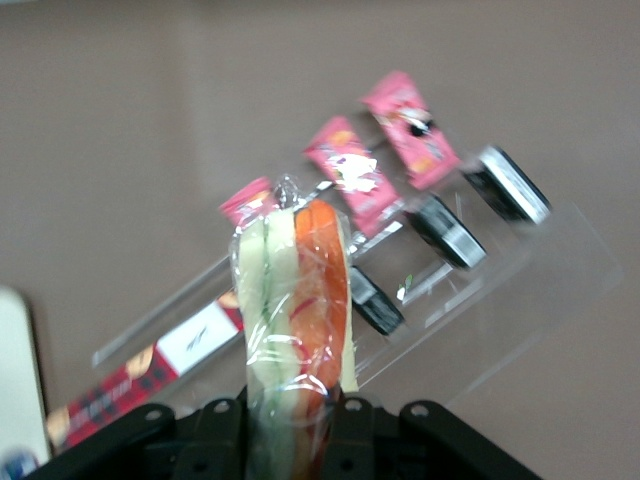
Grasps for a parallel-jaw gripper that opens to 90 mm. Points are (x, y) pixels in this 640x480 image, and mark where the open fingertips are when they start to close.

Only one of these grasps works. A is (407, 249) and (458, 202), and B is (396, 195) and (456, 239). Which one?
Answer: A

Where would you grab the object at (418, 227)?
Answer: [[420, 250], [458, 214]]

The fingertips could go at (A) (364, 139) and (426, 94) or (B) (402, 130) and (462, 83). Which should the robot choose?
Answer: A

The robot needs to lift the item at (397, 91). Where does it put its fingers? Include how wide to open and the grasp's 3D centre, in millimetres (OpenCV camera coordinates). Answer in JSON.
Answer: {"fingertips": [[378, 159], [434, 112]], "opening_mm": 86, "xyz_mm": [96, -122, 449]}

